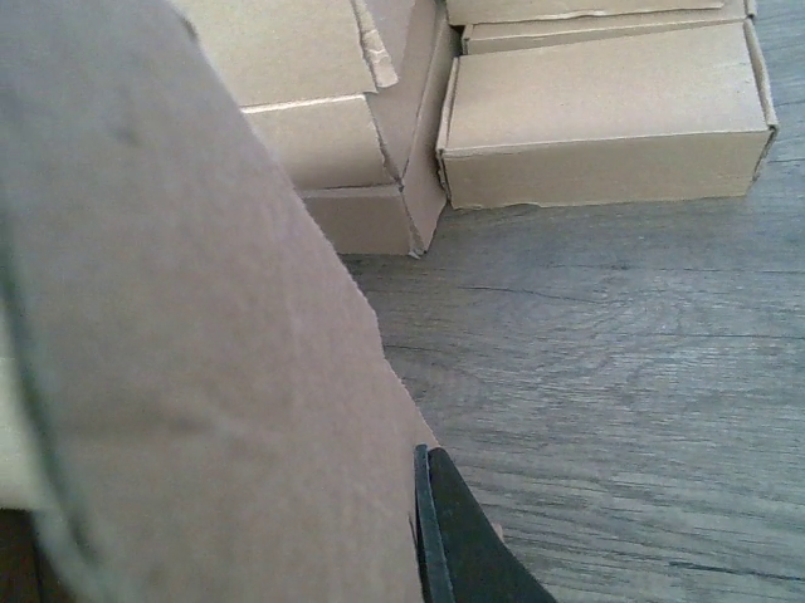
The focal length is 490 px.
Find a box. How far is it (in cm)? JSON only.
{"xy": [652, 116], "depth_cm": 27.5}
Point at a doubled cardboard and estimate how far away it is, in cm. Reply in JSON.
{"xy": [278, 50], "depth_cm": 21.7}
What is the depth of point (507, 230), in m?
0.324
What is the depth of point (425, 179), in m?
0.312
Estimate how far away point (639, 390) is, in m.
0.253
